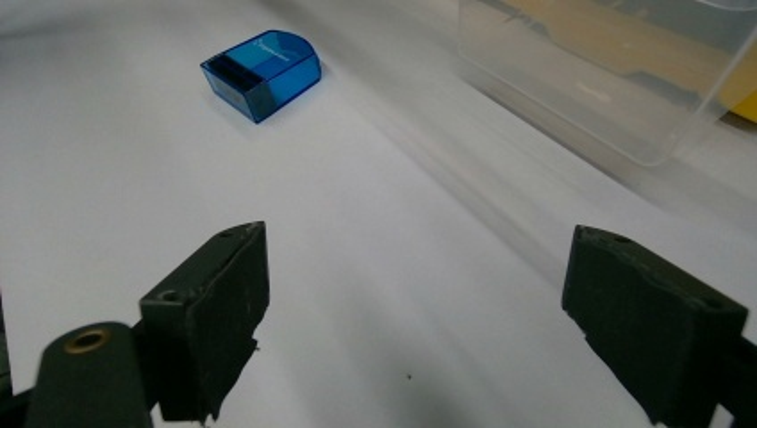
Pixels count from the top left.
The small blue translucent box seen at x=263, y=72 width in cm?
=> 6 cm.
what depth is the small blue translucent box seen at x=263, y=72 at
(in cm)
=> 23 cm.
